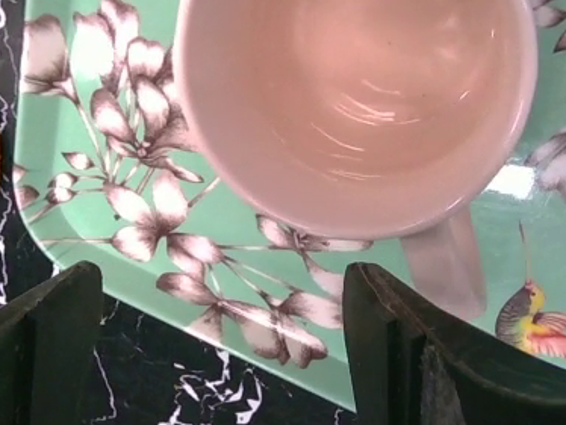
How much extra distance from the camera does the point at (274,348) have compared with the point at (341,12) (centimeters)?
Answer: about 6.5 centimetres
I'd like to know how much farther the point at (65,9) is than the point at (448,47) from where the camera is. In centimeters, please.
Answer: about 4.1 centimetres
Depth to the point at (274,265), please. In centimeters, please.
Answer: about 27.6 centimetres
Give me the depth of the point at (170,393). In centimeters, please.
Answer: about 33.6 centimetres
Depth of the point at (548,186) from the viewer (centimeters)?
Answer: about 22.4 centimetres
